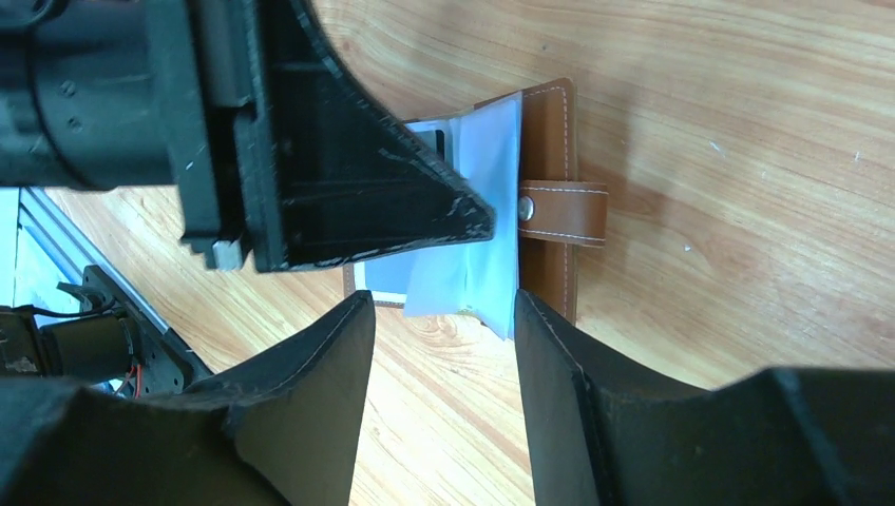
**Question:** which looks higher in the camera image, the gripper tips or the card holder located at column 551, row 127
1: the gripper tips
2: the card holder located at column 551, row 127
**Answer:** 2

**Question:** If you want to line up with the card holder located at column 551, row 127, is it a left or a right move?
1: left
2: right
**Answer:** 2

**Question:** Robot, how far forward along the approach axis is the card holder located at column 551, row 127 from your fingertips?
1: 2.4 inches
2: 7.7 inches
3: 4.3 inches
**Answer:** 1

